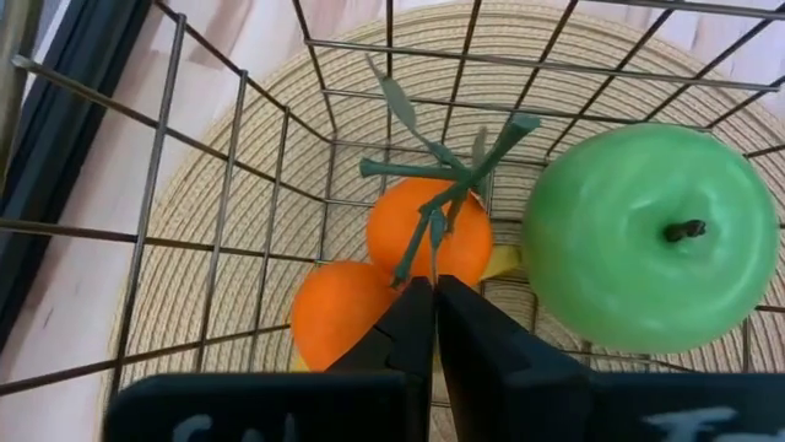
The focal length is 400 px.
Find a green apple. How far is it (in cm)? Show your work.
Pixel: (653, 233)
Opposite edges: (650, 124), (650, 351)
Apparent span = 351 - 124 = 227 px
Real span: about 7.2 cm
Distance = focal length * real span / apparent span = 400 * 7.2 / 227 = 12.7 cm
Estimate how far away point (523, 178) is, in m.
0.193
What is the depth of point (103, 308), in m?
0.188
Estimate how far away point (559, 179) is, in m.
0.128
